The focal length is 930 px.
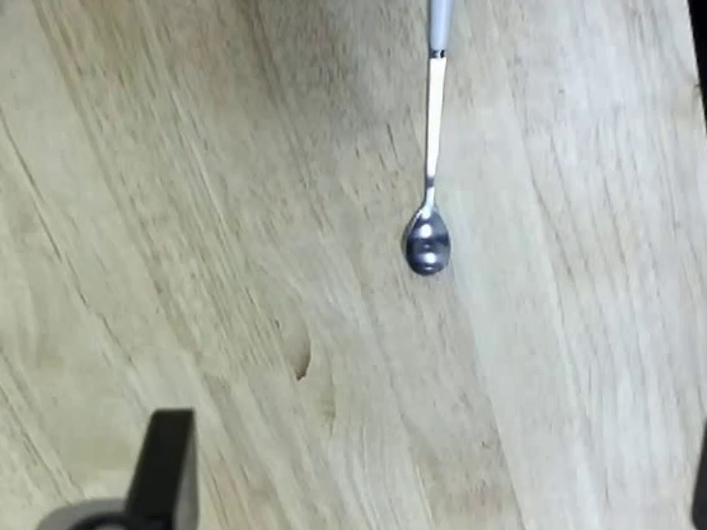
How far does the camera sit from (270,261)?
0.51 metres

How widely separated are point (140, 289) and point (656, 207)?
27.9cm

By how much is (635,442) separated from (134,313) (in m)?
0.30

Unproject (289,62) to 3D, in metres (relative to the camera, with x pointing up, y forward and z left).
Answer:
(0.100, 0.472, 0.033)

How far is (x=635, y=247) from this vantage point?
20.15 inches

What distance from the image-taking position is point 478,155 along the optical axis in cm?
49.2

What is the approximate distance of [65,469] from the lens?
0.55 m

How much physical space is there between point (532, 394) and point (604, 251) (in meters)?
0.09

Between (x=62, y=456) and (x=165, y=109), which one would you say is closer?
(x=165, y=109)

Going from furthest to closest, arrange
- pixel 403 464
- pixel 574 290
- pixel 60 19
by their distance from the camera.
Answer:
1. pixel 403 464
2. pixel 574 290
3. pixel 60 19

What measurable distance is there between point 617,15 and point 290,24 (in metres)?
0.16

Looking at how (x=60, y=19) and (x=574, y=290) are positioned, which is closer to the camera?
(x=60, y=19)

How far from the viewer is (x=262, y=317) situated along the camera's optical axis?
1.707 ft

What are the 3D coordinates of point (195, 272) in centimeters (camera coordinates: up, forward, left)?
(-0.4, 51.0, 8.8)

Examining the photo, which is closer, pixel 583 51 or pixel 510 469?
pixel 583 51

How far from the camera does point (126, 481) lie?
1.831 ft

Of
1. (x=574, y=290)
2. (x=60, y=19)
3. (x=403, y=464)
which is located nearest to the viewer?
(x=60, y=19)

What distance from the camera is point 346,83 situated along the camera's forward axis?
47.7cm

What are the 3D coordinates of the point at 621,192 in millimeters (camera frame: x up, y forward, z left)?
(37, 501, -137)

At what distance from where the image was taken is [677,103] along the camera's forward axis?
486mm

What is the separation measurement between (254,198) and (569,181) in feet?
0.54

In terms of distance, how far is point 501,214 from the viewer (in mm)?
503

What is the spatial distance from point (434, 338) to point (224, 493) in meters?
0.16
